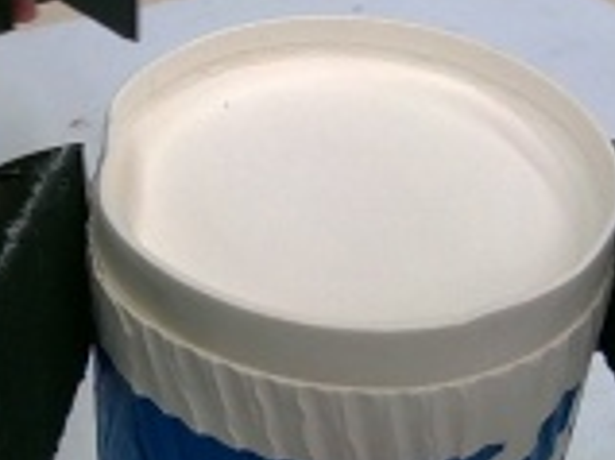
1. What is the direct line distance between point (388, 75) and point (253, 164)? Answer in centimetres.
2.3 cm
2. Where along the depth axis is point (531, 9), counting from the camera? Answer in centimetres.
57.1 cm
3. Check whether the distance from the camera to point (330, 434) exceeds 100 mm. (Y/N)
N
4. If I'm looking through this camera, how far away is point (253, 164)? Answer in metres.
0.090 m
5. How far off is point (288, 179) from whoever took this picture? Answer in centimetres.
8.9 cm
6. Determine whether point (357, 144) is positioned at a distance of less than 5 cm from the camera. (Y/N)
N
